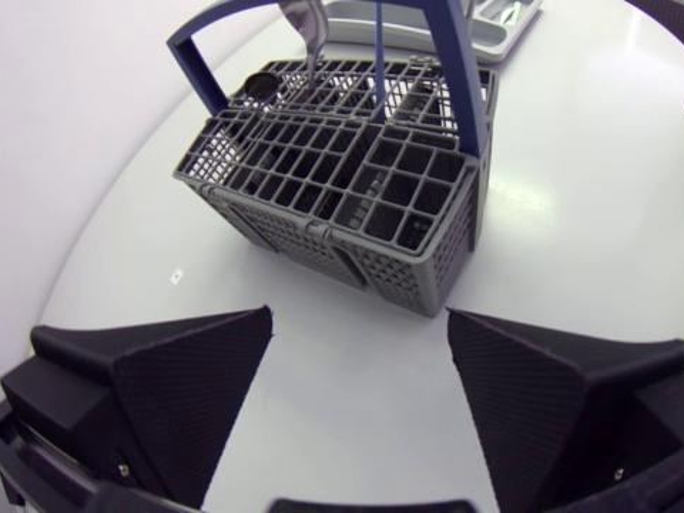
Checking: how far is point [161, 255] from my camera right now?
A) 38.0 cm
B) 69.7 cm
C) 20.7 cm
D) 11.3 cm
A
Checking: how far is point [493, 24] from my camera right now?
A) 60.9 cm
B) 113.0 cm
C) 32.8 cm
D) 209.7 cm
C
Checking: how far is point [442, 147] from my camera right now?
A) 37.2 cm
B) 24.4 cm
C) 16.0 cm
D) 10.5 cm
C
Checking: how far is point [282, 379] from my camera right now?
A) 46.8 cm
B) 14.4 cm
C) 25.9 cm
C
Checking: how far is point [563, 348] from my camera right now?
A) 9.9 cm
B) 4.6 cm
B
